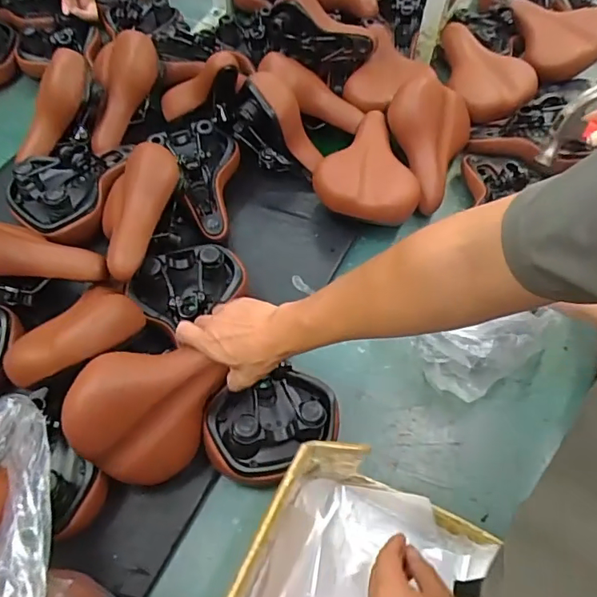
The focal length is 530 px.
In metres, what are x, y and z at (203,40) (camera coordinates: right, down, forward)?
(-0.205, -0.558, 1.141)

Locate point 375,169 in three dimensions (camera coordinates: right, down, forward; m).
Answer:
(0.134, -0.225, 0.919)

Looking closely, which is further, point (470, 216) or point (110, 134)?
point (110, 134)

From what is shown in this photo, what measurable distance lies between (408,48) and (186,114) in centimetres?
58.5

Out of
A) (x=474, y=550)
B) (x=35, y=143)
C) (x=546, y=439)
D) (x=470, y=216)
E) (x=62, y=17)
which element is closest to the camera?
(x=470, y=216)

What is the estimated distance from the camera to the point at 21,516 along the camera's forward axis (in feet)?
1.659

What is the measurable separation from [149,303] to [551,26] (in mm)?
1024

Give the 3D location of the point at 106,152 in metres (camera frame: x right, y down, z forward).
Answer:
(-0.377, -0.287, 1.038)

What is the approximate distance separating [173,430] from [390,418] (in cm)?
32.4

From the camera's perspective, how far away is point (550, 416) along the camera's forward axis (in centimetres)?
79.4

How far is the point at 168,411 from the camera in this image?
659 mm

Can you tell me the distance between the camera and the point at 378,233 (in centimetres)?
95.7

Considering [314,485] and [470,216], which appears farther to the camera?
[314,485]

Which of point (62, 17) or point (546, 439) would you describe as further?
point (62, 17)

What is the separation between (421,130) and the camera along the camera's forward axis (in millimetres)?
1011

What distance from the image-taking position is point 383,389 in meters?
0.820

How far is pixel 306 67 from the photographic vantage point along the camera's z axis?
1104mm

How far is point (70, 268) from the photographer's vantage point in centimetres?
79.4

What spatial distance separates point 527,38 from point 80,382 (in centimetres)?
115.4

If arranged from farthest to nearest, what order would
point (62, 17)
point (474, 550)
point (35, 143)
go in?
point (62, 17)
point (35, 143)
point (474, 550)

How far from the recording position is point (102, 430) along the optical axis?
0.640 metres

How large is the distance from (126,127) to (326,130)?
1.337 ft

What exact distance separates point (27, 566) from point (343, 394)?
47.0cm
